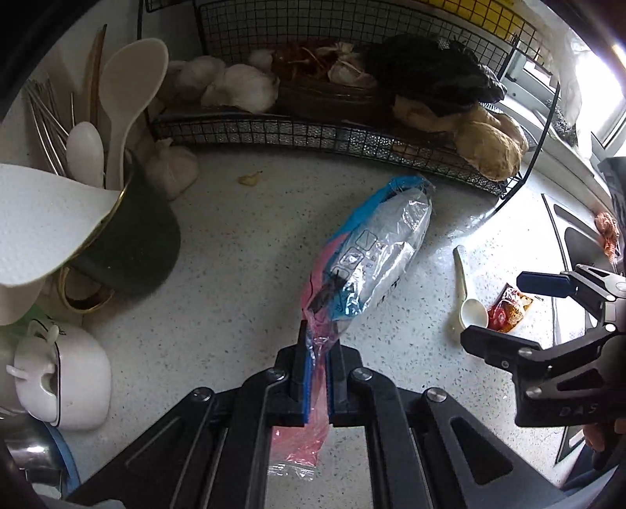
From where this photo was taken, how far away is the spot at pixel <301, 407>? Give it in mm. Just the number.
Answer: 70
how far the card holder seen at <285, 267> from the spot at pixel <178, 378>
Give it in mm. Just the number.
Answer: Not visible
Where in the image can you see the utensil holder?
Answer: <132, 234>
